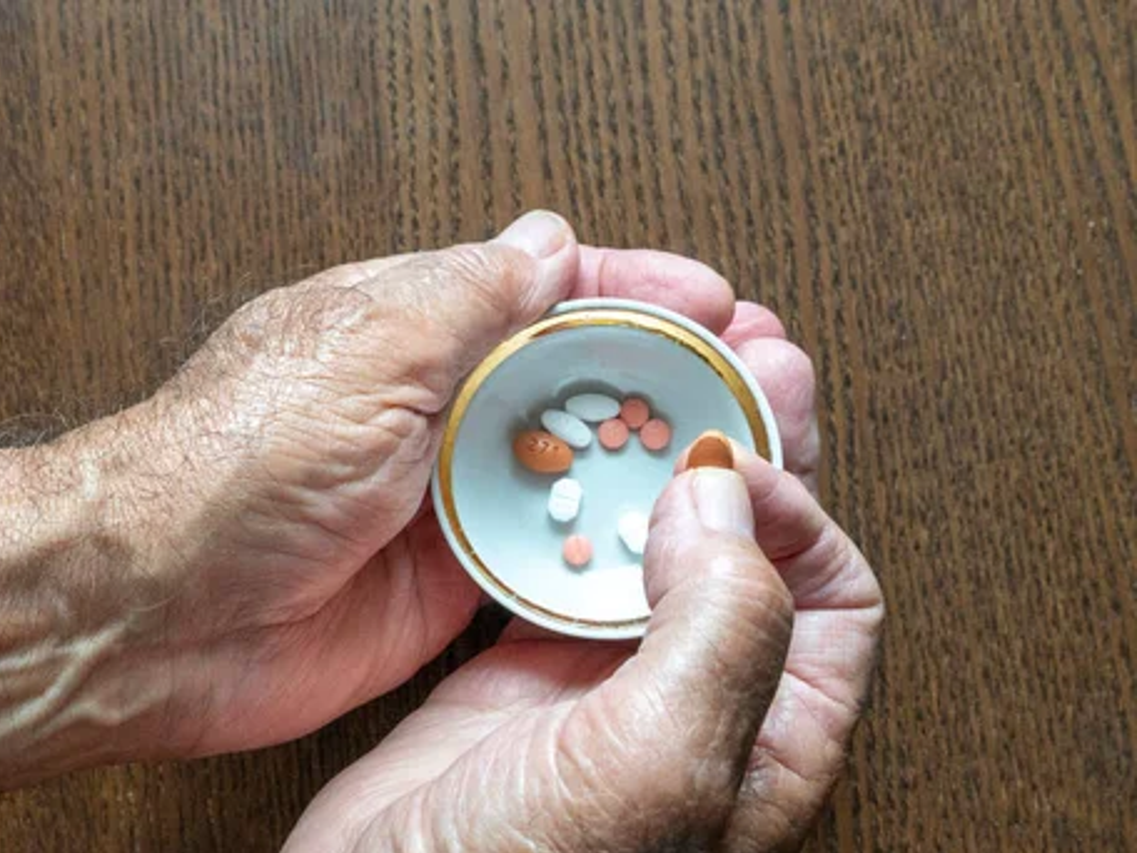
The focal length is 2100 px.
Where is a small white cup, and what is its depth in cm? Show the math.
Position in the image: (607, 477)
Opposite edges: (487, 592), (681, 318)
Span in pixels = sqrt((681 - 487)^2 + (592 - 318)^2) = 336 px
Real span: about 7.1 cm
Depth = focal length * real span / span in pixels = 2100 * 7.1 / 336 = 44.4 cm
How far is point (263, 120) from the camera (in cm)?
47.4
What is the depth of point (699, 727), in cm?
37.4
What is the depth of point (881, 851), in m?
0.455
